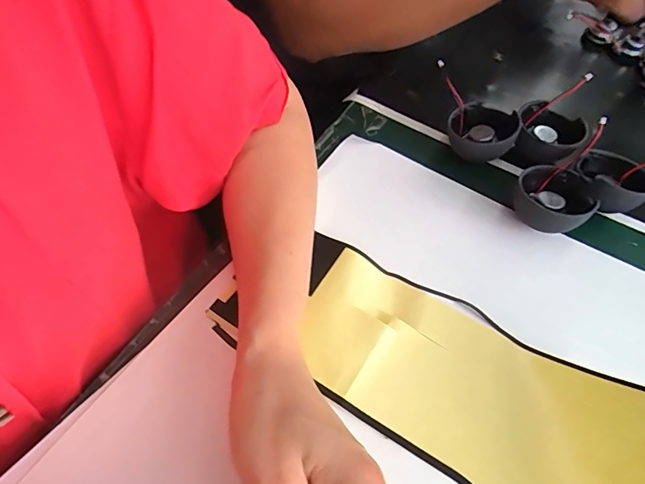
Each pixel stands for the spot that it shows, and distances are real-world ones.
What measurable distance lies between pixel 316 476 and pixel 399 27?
41.8 cm

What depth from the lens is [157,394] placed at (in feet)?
0.91

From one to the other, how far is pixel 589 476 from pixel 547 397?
4.8cm

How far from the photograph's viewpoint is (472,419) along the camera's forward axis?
0.916 ft

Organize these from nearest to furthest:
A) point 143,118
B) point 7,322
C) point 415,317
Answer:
point 7,322, point 143,118, point 415,317

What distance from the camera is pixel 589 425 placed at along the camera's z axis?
0.26 metres

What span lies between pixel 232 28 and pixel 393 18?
0.752ft

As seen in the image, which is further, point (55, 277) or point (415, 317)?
point (415, 317)

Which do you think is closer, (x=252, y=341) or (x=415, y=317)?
(x=252, y=341)

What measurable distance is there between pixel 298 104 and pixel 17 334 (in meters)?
0.25

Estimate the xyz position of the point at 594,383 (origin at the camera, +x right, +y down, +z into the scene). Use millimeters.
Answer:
(178, 93, 276)

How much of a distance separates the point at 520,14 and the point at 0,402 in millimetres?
678

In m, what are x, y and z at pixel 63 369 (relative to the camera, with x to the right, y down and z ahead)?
(-0.156, 0.077, 0.252)

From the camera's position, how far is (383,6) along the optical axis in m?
0.44

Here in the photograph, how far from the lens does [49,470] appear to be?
0.836 ft

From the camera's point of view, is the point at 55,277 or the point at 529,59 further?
the point at 529,59

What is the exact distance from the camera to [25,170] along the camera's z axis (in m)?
0.20

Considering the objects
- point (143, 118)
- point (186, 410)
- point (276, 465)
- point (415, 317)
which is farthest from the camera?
point (415, 317)

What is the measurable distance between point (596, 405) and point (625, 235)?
0.588 ft

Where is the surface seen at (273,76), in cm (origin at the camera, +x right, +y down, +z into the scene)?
(-3.6, -11.9, 31.6)

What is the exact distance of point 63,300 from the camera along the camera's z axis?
0.23 meters

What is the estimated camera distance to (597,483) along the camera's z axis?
24.3 cm

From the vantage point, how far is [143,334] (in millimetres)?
297
